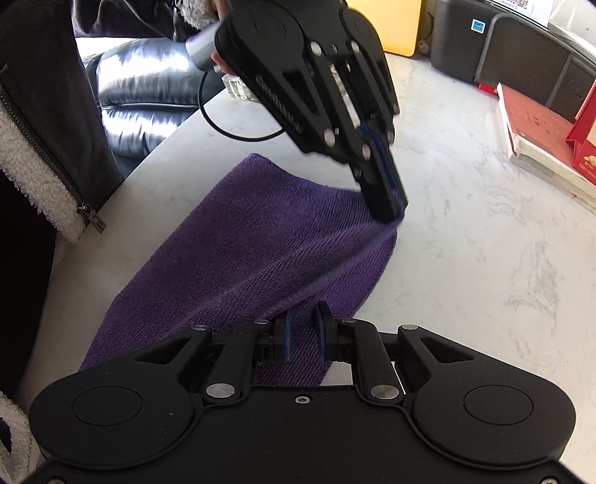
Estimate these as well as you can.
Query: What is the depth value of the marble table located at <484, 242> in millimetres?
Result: Roughly 191 millimeters from the viewpoint.
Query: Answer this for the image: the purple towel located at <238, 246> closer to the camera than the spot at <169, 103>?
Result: Yes.
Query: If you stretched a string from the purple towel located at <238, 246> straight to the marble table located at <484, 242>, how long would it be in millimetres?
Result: I'd say 193 millimeters.
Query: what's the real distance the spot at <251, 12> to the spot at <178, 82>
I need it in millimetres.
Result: 734 millimeters or so.
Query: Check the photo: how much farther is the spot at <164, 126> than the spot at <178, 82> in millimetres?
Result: About 110 millimeters further away.
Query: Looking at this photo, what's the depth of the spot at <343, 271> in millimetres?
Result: Roughly 158 millimeters.
